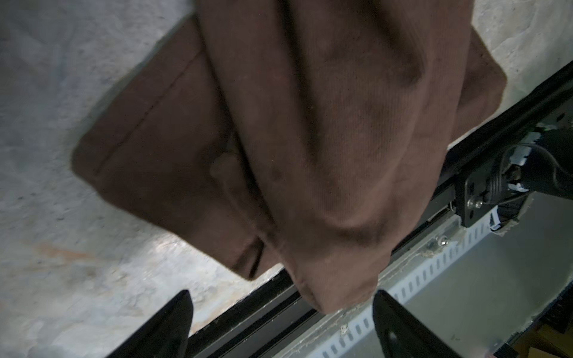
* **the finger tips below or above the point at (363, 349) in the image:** Above.
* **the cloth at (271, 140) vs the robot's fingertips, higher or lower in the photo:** Higher.
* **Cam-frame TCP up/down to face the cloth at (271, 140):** Up.
